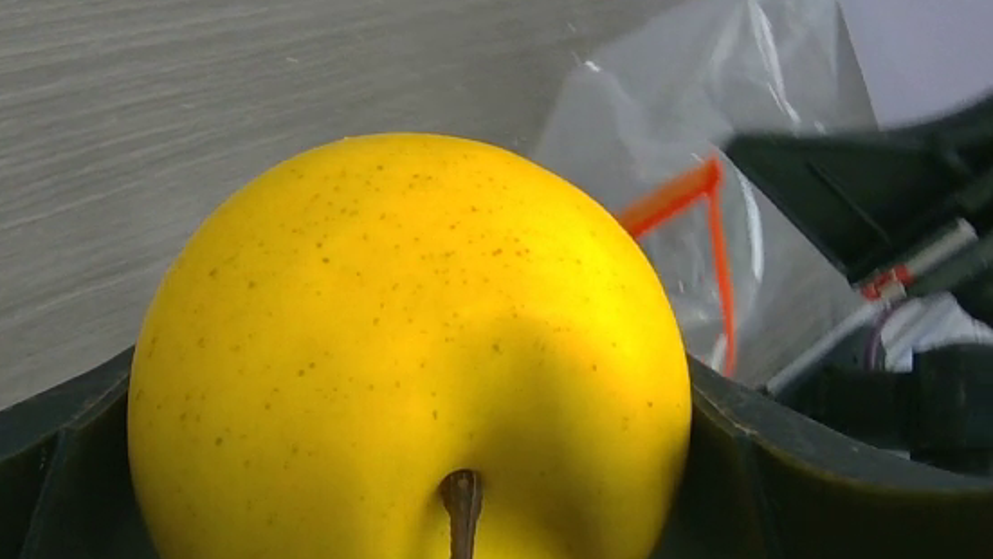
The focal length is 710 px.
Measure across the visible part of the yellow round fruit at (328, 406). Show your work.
True size ≈ 7.3 cm
Edge pixels: (128, 406), (691, 406)
Apparent size = 691 − 128 = 563 px
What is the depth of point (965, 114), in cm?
30.4
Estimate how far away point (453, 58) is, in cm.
41.8
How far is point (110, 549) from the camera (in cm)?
9.5
